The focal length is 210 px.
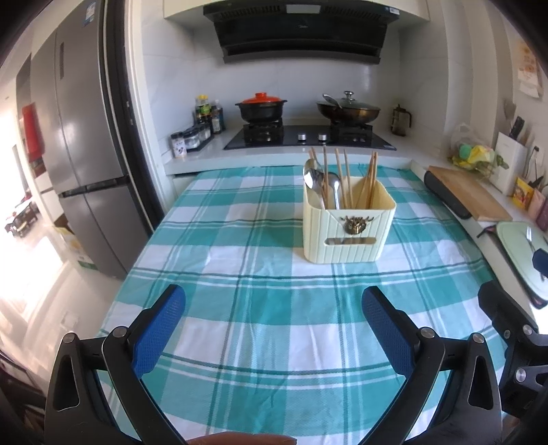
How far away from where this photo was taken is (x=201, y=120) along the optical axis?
3.373 ft

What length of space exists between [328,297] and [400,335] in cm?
28.2

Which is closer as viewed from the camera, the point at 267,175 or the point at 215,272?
the point at 215,272

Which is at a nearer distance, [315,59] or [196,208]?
[196,208]

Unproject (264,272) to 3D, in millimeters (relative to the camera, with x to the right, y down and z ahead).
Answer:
(-15, 86, 390)

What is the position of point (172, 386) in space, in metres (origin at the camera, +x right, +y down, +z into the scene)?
(-0.146, 0.232, 0.216)

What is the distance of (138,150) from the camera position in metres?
0.666

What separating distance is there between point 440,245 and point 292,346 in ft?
1.351

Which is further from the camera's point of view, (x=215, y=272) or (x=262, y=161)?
(x=262, y=161)

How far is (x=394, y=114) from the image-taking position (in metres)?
0.984

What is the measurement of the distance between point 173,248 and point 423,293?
0.540 m

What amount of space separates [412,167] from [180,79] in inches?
45.63

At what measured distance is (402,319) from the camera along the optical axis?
0.075 m

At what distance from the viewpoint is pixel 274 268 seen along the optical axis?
395mm

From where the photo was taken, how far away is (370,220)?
0.324m

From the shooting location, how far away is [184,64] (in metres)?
0.818

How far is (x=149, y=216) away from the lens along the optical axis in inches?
34.12

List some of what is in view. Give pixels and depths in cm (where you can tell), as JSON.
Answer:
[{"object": "fridge", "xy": [86, 164]}, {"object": "cream ribbed utensil holder", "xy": [348, 233], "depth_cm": 34.3}, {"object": "teal checked tablecloth", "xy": [260, 294], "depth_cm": 35.1}]
